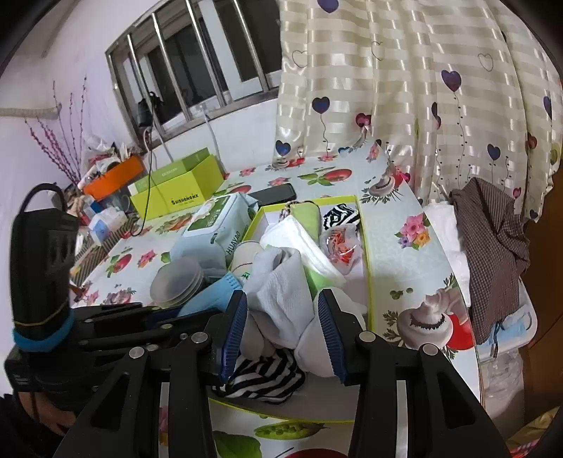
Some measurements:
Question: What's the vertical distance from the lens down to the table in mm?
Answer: roughly 187 millimetres

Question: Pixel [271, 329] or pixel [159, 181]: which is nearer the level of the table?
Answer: pixel [271, 329]

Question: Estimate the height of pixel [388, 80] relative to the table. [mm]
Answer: roughly 199 millimetres

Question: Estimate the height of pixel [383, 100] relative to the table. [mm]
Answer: roughly 147 millimetres

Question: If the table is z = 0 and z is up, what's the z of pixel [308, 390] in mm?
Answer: roughly 0 millimetres

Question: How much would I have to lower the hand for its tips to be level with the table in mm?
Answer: roughly 84 millimetres

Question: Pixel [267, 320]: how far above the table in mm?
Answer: roughly 65 millimetres

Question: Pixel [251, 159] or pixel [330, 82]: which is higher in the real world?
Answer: pixel [330, 82]

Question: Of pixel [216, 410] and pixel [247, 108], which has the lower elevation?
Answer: pixel [216, 410]

